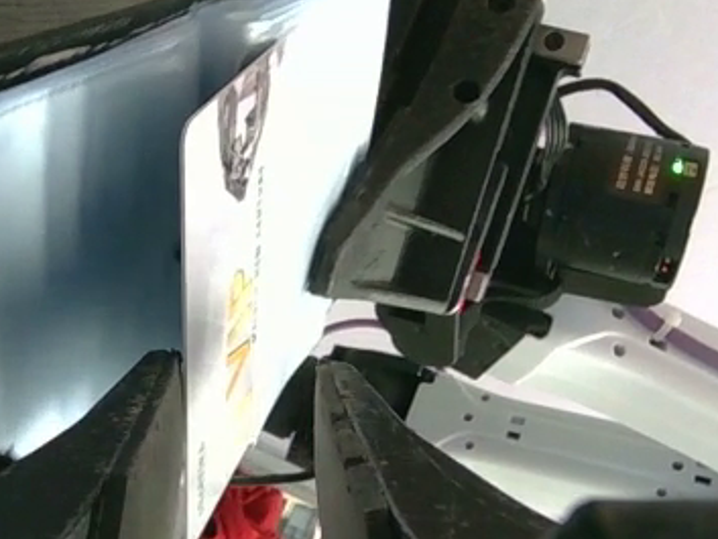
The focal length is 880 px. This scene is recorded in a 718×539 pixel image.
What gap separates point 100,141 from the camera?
0.130 m

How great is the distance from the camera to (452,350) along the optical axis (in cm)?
40.4

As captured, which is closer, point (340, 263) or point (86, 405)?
point (86, 405)

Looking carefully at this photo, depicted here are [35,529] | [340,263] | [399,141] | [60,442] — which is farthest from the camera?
[399,141]

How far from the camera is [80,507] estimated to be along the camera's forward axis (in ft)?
0.256

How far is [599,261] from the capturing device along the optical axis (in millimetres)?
346

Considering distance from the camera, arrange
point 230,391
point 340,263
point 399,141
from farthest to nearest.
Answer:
point 399,141
point 340,263
point 230,391

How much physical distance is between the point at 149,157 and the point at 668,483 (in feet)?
1.447

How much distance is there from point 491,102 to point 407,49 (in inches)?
1.17

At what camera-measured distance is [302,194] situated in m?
0.187

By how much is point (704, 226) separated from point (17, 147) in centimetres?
77.0

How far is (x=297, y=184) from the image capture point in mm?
181

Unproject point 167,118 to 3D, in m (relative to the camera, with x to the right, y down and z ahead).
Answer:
(-0.033, -0.026, 0.146)

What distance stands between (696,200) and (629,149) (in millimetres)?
30

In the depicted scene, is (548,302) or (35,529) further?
(548,302)

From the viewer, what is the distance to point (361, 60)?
19.8 centimetres

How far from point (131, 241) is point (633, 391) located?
0.323m

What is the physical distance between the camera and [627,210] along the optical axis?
33.5 cm

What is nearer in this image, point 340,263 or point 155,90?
point 155,90

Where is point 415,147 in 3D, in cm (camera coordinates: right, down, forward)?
(1.4, -3.2, 23.1)

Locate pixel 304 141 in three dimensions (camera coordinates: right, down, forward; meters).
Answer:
(-0.012, -0.026, 0.178)

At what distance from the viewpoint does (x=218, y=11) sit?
0.482 ft

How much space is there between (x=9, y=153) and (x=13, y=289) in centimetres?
2.0
